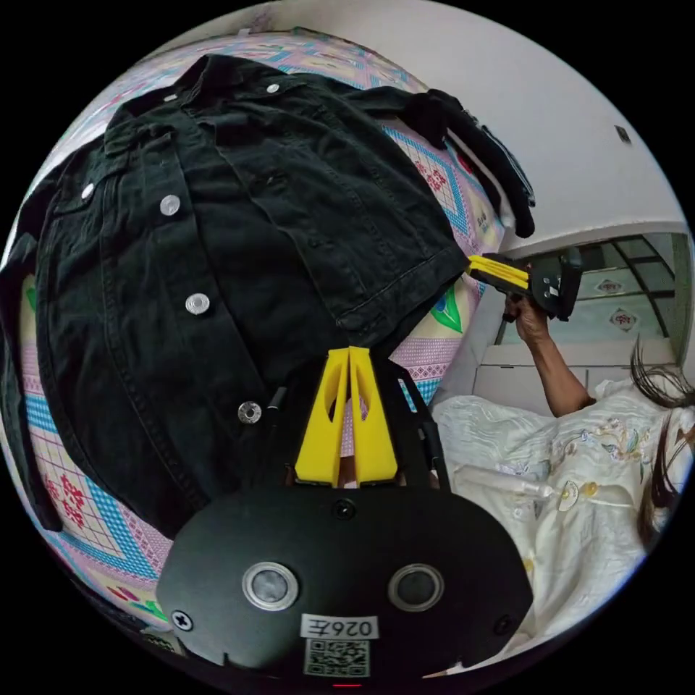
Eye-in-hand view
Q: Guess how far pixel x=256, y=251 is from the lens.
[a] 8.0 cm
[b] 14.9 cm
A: [b] 14.9 cm
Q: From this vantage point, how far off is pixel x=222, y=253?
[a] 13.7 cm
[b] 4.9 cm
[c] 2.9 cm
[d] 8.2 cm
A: [a] 13.7 cm
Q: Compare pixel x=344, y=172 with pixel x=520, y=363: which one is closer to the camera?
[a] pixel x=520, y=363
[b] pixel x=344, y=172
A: [b] pixel x=344, y=172
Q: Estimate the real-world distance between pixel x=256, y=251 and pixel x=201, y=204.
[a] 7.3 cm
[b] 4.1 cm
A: [a] 7.3 cm
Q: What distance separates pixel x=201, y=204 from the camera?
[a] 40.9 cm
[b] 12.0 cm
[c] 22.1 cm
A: [b] 12.0 cm
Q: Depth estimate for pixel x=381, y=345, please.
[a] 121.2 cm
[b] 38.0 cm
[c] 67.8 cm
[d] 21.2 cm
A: [d] 21.2 cm
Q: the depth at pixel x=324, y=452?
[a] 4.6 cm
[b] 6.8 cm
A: [b] 6.8 cm
